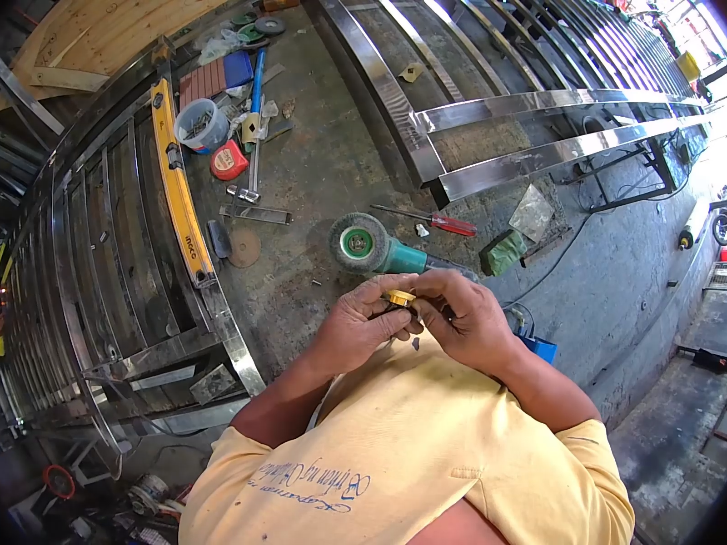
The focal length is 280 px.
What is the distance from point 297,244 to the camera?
555 millimetres

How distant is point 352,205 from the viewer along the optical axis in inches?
21.79

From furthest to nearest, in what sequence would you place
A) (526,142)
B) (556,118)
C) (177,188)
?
1. (556,118)
2. (526,142)
3. (177,188)

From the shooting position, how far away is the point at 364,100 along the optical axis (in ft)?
1.802

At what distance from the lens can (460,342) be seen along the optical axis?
0.860 ft

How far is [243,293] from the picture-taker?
554 mm

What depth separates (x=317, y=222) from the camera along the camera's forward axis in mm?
557

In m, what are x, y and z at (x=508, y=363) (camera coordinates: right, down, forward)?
(0.155, 0.098, 0.259)

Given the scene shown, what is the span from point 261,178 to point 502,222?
53.6 centimetres

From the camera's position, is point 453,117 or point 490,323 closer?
point 490,323

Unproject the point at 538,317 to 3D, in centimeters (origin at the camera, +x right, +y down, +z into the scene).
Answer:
(95.1, 25.4, 129.8)

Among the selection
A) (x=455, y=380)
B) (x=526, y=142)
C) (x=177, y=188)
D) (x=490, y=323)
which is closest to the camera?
(x=490, y=323)

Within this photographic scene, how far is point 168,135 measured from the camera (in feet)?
1.548

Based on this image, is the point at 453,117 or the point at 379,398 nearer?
the point at 379,398

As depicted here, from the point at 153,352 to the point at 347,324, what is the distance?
532mm

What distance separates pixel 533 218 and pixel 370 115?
17.29 inches

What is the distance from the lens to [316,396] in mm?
332

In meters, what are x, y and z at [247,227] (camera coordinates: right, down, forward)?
(-0.248, -0.095, 0.556)

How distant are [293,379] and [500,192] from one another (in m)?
0.550

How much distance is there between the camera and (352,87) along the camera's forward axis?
54.8 centimetres

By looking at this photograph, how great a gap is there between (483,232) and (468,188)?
0.136 metres

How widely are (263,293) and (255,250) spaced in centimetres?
9.2

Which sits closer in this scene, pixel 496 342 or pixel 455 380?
pixel 496 342
